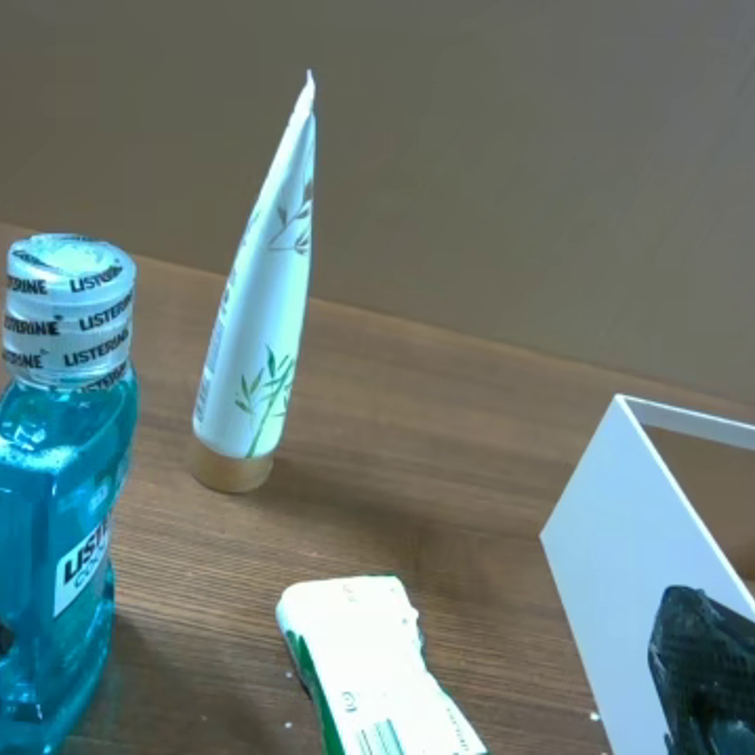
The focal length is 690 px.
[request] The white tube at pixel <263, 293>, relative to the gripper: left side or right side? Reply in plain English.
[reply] Left for the white tube at pixel <263, 293>.
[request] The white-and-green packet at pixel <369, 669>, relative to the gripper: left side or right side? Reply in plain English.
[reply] Right for the white-and-green packet at pixel <369, 669>.
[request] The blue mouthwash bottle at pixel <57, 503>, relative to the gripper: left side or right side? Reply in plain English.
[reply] Left for the blue mouthwash bottle at pixel <57, 503>.
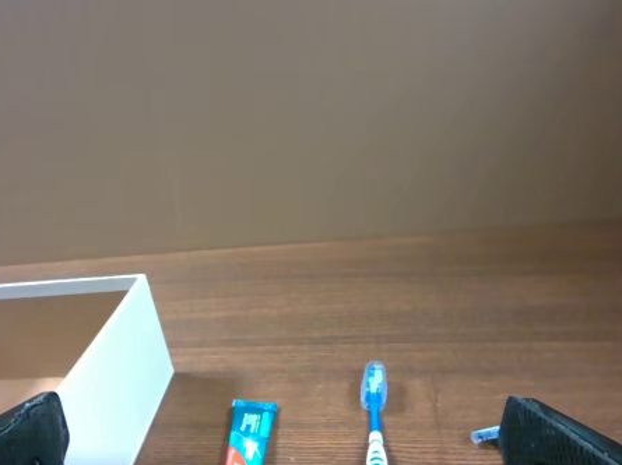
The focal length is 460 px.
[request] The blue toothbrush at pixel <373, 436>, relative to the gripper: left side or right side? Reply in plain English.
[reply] Right for the blue toothbrush at pixel <373, 436>.
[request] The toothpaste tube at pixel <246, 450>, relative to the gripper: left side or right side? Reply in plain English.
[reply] Left for the toothpaste tube at pixel <246, 450>.
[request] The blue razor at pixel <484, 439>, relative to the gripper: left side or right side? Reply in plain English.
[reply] Right for the blue razor at pixel <484, 439>.
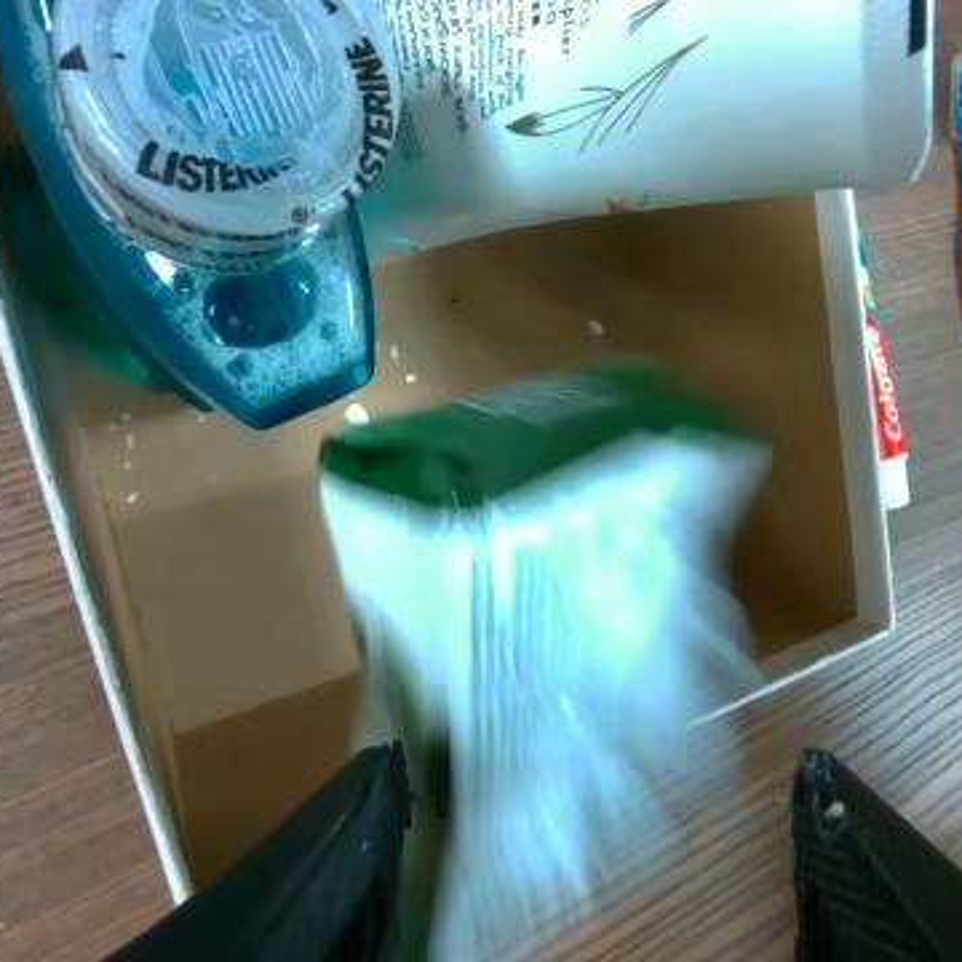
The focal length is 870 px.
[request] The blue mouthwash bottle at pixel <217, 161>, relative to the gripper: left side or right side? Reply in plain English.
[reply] Left for the blue mouthwash bottle at pixel <217, 161>.
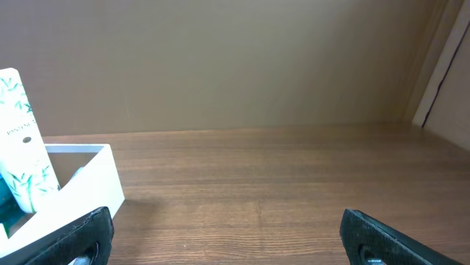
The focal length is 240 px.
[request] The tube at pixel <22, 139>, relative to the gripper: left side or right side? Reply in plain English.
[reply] Left for the tube at pixel <22, 139>.
